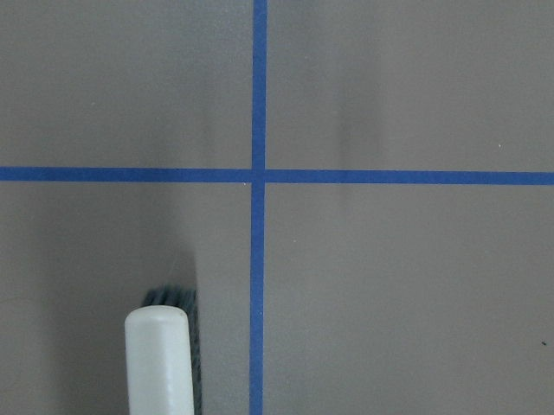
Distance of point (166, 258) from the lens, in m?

Around 0.291 m.

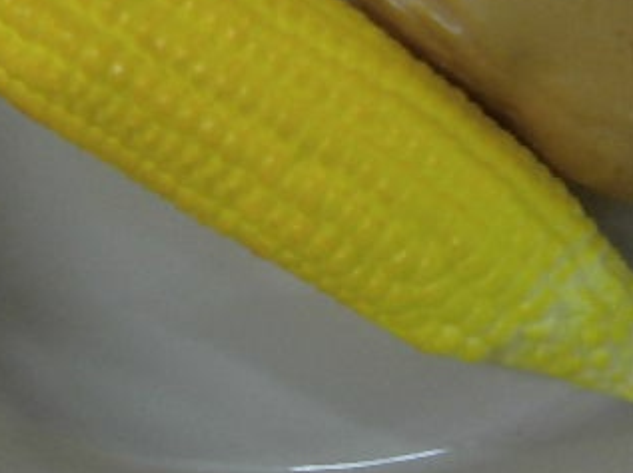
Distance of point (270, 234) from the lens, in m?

Around 0.152 m.

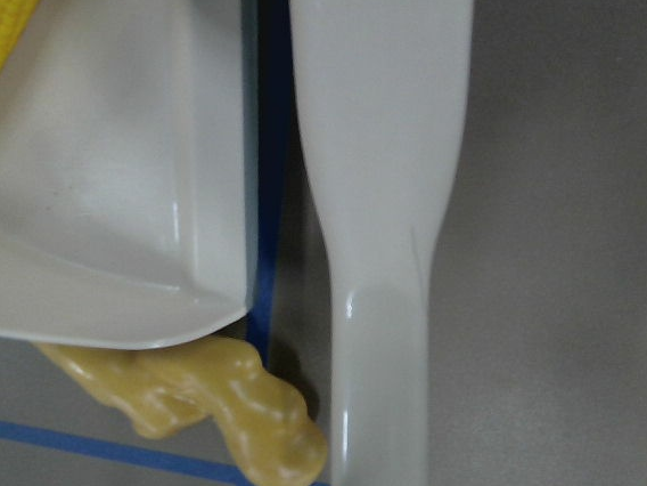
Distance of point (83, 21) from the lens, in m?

Around 0.191 m.

